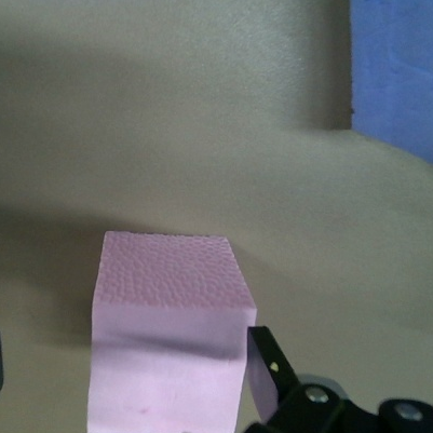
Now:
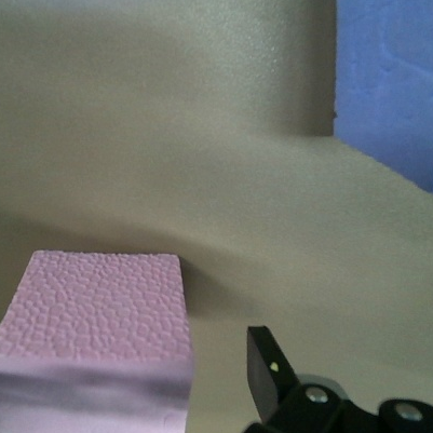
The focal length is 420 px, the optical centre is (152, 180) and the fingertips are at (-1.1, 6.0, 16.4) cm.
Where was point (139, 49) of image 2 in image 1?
[191, 63]
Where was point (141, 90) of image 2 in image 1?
[193, 97]
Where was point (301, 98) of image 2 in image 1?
[324, 99]
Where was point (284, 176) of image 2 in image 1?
[311, 164]
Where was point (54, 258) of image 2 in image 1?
[124, 237]
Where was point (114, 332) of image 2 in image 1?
[189, 290]
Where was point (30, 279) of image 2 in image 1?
[109, 251]
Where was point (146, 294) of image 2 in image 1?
[207, 264]
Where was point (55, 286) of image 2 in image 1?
[131, 257]
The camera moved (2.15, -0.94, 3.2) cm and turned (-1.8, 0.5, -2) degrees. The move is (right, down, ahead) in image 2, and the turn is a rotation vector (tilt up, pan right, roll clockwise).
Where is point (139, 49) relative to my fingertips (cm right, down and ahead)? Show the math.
In image 1: (191, 63)
Lens distortion: small
With the camera's turn undone = (191, 63) rotated by (1.8, -0.5, 2) degrees = (192, 50)
Disparity in x = 192 - 139 = 53 px
Pixels from centre = 192 - 152 = 40 px
Depth = (focal length * move right - pixels from centre * move ahead) / disparity = (420 * 2.15 - 40 * 3.2) / 53 = (903 - 128) / 53 = 775 / 53 = 14.6 cm
Right of the camera = (x - centre x) * depth / focal length = (139 - 152) * 14.6 / 420 = -0.5 cm
Down from the camera = (y - centre y) * depth / focal length = (49 - 180) * 14.6 / 420 = -4.6 cm
From the fingertips = (right, down, depth) - fingertips = (-0.5, -4.6, 14.6) - (-1.1, 6.0, 16.4) = (0.6, -10.6, -1.8) cm
Is that point where the fingertips would close? no
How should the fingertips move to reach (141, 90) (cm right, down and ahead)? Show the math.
In image 1: (193, 97)
Lens distortion: small
With the camera's turn undone = (193, 97) rotated by (1.8, -0.5, 2) degrees = (193, 85)
Disparity in x = 193 - 141 = 52 px
Pixels from centre = 193 - 152 = 41 px
Depth = (focal length * move right - pixels from centre * move ahead) / disparity = (420 * 2.15 - 41 * 3.2) / 52 = (903 - 131.2) / 52 = 771.8 / 52 = 14.8 cm
Right of the camera = (x - centre x) * depth / focal length = (141 - 152) * 14.8 / 420 = -0.4 cm
Down from the camera = (y - centre y) * depth / focal length = (90 - 180) * 14.8 / 420 = -3.2 cm
From the fingertips = (right, down, depth) - fingertips = (-0.4, -3.2, 14.8) - (-1.1, 6.0, 16.4) = (0.7, -9.2, -1.6) cm
Is that point where the fingertips would close? no
